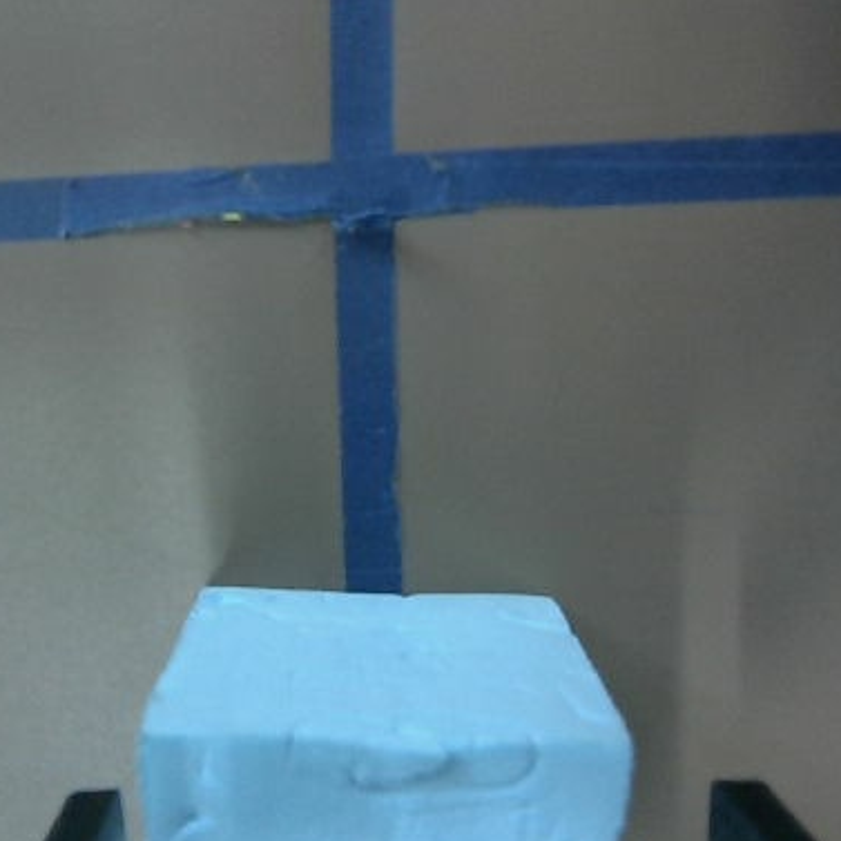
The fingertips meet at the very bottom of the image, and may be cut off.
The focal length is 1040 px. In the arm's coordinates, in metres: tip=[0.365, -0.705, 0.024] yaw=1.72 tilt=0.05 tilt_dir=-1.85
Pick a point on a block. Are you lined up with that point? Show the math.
Block: pixel (387, 775)
Where the gripper would land: (411, 815)
Gap right in the image ≈ -0.003 m
Gap up in the image ≈ 0.022 m
Image right, in the arm's axes = (cos(yaw), sin(yaw)) = (cos(1.72), sin(1.72)) = (-0.149, 0.989)
Image up, in the arm's axes = (-sin(yaw), cos(yaw)) = (-0.989, -0.149)
Move = gap right × image right + gap up × image up = -0.003 × (-0.149, 0.989) + 0.022 × (-0.989, -0.149) = (-0.021, -0.006) m
New position = tip + move = (0.365, -0.705) + (-0.021, -0.006) = (0.344, -0.711) m
Distance to move = √((-0.021)² + (-0.006)²) = 0.022 m
Lined up (within 0.02 m)? 0.022 ≥ 0.02, so no
